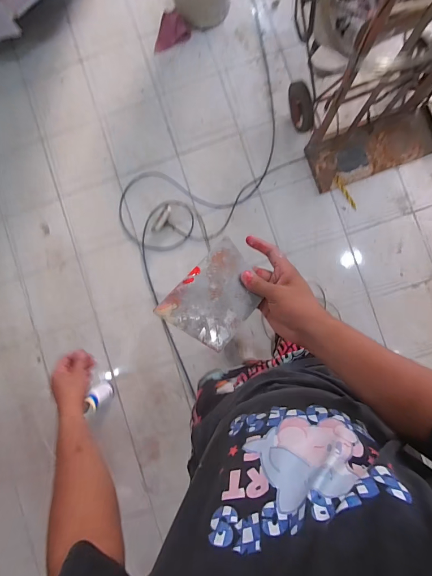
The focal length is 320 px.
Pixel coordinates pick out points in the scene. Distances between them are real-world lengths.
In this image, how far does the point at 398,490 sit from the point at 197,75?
69.59 inches

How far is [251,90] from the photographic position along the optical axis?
1.475 metres

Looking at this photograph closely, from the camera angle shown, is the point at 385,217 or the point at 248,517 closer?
the point at 248,517

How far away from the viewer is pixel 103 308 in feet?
5.004

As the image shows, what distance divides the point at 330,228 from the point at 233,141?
605mm

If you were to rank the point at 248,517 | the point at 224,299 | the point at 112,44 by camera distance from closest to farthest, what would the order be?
the point at 248,517
the point at 224,299
the point at 112,44

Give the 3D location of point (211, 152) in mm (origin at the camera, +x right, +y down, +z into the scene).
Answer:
(-23, -641, 1491)

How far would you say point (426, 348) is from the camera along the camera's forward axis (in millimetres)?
1422

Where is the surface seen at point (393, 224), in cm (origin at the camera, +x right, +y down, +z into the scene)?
(80.5, -28.6, 143.1)

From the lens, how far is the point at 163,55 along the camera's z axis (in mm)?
1562

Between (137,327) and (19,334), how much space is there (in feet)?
1.989

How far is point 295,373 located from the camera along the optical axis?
1.946ft

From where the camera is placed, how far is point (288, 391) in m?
0.473

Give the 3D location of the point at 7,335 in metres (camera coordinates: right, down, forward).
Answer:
(-1.025, 0.234, 1.547)

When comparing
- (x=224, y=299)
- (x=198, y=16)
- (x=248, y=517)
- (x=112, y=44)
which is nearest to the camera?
(x=248, y=517)

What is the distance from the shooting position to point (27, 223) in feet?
5.168

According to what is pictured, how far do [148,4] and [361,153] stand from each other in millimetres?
1280

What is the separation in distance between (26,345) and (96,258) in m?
0.554

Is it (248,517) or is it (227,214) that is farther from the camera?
(227,214)

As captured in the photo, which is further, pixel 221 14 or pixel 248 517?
pixel 221 14

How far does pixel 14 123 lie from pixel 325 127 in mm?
1555

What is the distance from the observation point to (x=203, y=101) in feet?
4.991

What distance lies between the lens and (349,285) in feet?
4.760
